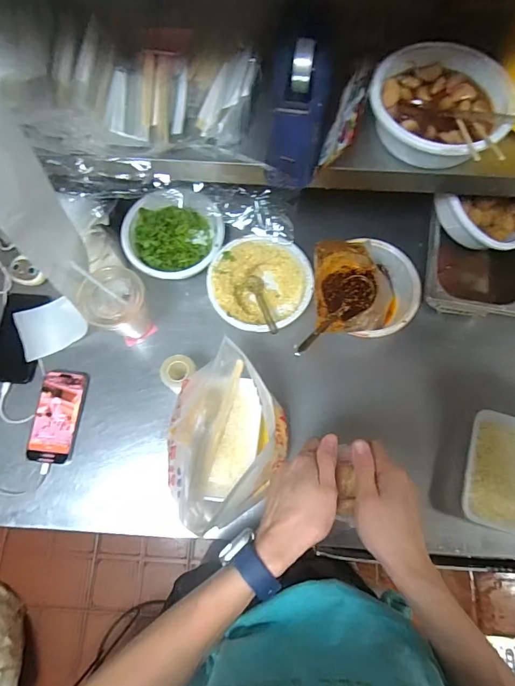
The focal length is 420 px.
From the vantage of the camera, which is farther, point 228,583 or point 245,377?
point 245,377

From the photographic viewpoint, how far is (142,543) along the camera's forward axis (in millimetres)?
1325

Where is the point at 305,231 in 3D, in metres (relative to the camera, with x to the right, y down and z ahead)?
(0.100, -0.234, 0.877)

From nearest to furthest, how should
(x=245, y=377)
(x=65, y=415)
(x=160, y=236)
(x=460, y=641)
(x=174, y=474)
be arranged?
1. (x=460, y=641)
2. (x=174, y=474)
3. (x=245, y=377)
4. (x=65, y=415)
5. (x=160, y=236)

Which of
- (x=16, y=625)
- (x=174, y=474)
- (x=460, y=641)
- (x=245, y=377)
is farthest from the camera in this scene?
(x=16, y=625)

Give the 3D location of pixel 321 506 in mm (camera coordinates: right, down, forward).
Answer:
(59, 152, 387)

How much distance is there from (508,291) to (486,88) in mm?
316

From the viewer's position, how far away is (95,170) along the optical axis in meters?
0.566

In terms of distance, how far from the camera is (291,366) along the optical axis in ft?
2.281

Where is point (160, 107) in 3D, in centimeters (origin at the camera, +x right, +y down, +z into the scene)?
(-12.7, -30.8, 54.7)

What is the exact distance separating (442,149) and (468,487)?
47.3 cm

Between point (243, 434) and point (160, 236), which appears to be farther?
point (160, 236)

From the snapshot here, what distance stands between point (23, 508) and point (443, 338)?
0.739 meters

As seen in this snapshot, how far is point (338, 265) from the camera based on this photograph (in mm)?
702

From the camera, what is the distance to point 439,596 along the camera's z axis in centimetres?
36.5

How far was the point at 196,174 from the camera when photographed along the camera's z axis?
556 mm

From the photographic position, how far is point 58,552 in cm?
132.0

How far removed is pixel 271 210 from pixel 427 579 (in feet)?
1.401

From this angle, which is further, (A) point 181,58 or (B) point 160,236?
(B) point 160,236

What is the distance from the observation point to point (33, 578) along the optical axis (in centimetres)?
129.1

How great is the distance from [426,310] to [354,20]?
448 mm

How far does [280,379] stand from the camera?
0.688 meters

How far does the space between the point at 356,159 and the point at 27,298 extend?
61.0cm
